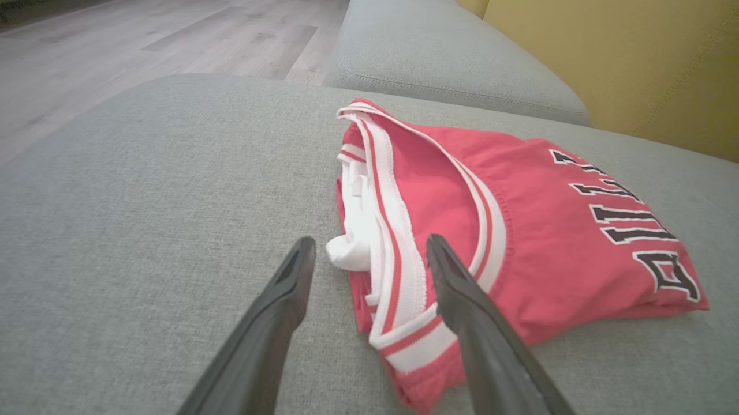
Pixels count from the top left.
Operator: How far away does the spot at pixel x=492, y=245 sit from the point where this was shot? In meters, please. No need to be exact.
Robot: Roughly 0.14 meters.
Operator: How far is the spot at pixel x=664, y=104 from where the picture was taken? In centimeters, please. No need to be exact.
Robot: 49 centimeters from the camera.
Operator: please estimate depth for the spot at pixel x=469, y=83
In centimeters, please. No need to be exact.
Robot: Depth: 53 centimeters.
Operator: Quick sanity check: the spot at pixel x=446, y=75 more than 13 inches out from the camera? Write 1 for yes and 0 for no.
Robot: 1
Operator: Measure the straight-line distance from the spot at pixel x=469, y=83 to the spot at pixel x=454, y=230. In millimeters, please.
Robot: I get 481 millimeters.
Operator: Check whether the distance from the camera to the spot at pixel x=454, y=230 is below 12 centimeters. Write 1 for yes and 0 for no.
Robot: 0
